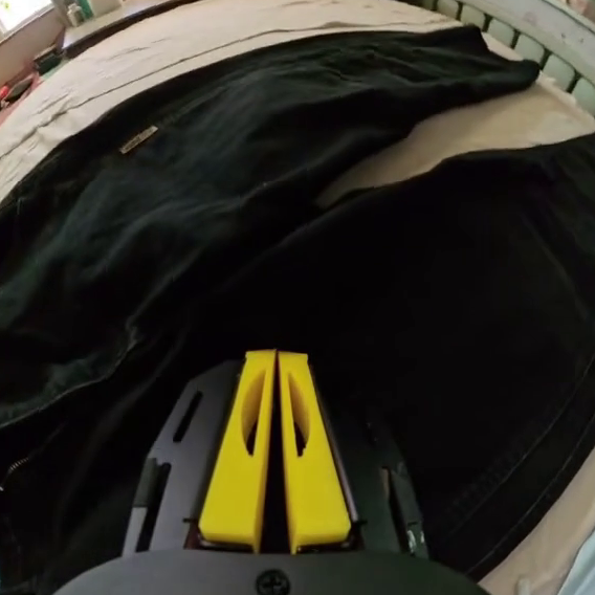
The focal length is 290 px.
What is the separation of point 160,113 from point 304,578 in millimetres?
380

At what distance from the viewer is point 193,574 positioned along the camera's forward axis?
0.04 m

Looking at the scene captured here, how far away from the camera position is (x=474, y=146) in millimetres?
307

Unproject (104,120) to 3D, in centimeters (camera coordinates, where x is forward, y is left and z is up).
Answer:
(24.4, 19.4, 19.7)

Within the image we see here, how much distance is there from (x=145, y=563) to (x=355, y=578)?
41 millimetres

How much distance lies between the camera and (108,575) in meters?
0.03

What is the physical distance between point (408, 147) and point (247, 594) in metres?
0.35

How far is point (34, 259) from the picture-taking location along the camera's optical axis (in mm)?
190

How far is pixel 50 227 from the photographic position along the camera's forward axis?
0.682 ft

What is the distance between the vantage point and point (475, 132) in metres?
0.32

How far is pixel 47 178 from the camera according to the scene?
0.21 metres

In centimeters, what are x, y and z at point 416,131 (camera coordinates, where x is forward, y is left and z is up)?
(29.8, -13.4, 19.2)

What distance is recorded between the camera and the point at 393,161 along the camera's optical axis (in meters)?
0.27

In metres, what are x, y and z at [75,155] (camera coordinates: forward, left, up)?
(0.230, 0.214, 0.155)

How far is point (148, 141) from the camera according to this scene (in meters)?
0.26
